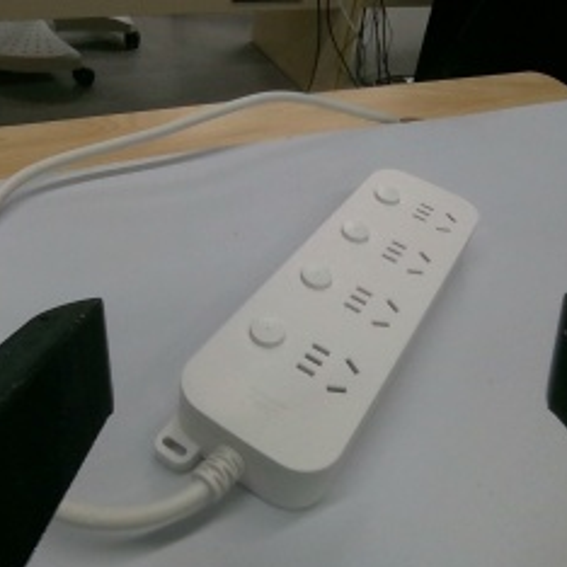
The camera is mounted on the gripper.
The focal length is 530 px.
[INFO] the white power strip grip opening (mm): 65
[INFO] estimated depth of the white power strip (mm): 224
